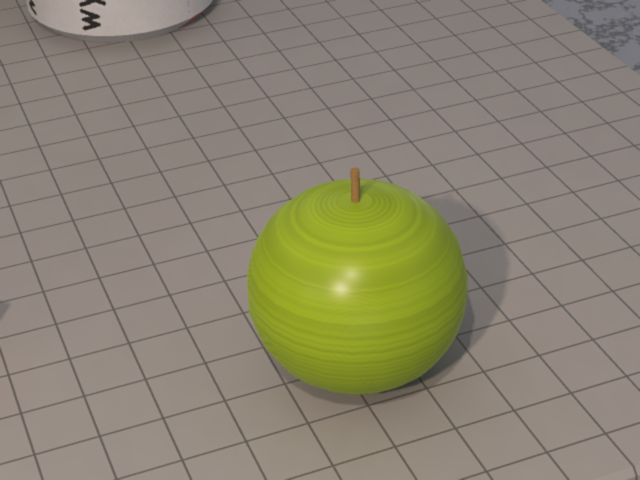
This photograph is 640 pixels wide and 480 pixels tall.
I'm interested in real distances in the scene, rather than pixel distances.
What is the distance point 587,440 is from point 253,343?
0.107 metres

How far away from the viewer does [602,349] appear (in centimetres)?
41.3

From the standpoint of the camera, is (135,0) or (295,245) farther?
(135,0)

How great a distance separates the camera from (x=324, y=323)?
365 millimetres

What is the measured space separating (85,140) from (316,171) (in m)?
0.095

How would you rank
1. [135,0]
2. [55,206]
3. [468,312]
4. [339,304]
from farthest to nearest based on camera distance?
[135,0] > [55,206] > [468,312] > [339,304]

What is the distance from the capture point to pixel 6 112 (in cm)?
54.9

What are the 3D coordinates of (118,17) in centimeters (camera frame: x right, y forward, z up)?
(-8.8, 58.6, 9.7)

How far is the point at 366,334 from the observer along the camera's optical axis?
36.4cm

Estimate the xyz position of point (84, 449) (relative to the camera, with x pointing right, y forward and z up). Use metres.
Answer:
(-0.067, 0.383, -0.060)

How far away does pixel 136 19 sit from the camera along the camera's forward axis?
588 millimetres

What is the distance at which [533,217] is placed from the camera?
47.4 centimetres

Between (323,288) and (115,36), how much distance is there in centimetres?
26.7

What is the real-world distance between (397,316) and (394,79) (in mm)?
217

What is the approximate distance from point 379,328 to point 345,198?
0.129ft

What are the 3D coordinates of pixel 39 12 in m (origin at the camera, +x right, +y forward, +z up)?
(-0.125, 0.601, 0.102)

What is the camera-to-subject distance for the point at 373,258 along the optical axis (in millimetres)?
363

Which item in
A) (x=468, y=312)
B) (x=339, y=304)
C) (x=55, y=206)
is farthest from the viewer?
(x=55, y=206)

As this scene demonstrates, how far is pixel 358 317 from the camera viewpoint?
0.363 meters

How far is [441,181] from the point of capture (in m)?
0.496

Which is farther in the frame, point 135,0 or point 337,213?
point 135,0

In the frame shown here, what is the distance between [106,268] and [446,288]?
0.447ft
